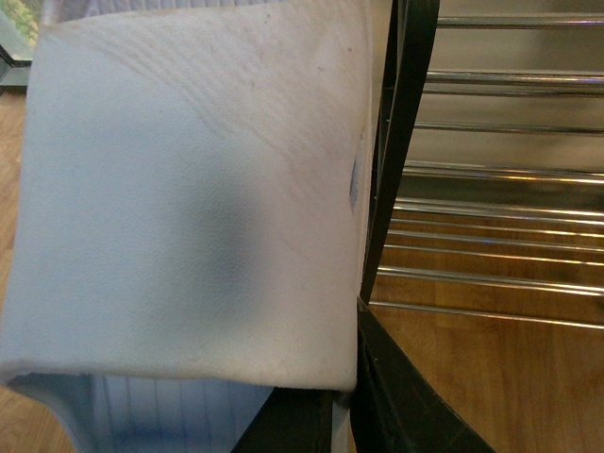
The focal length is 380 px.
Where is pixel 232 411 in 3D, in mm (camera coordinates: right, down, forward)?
(-18, 47, 99)

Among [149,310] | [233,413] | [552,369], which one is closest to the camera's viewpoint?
[149,310]

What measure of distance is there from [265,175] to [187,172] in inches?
0.52

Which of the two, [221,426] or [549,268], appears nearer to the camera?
[221,426]

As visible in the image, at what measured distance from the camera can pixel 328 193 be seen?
0.07 m

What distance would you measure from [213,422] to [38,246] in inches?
2.49

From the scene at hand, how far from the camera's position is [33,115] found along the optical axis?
0.07 metres

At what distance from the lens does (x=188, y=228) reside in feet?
0.21

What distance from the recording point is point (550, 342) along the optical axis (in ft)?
1.92

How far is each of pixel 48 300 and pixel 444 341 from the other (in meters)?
0.62

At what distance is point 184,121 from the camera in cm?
6.4

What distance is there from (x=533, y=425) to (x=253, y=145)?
641 mm

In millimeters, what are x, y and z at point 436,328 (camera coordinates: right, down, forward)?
(219, 158, 611)

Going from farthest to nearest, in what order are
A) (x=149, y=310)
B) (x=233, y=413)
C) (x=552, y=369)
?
(x=552, y=369) → (x=233, y=413) → (x=149, y=310)

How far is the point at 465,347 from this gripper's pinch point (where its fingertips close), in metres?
0.57

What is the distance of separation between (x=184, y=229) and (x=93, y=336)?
2.2 cm

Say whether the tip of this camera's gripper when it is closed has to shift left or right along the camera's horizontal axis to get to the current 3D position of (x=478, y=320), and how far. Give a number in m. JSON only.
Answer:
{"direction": "right", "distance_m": 0.279}

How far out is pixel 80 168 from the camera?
66 mm

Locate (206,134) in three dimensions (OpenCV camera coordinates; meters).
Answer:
(-0.016, -0.017, 0.064)

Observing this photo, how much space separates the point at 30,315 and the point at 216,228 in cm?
3.6

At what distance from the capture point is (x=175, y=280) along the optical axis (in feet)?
0.20

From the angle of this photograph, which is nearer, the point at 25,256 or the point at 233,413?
the point at 25,256

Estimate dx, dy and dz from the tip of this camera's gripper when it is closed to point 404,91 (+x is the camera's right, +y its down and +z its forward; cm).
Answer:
(6.0, -11.6, 15.0)

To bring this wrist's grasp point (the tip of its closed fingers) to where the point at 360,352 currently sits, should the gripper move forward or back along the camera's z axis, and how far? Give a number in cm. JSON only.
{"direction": "back", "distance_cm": 2.9}

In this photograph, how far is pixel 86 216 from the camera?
2.54 inches

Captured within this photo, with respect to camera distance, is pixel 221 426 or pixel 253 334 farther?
pixel 221 426

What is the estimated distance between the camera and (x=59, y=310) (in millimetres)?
63
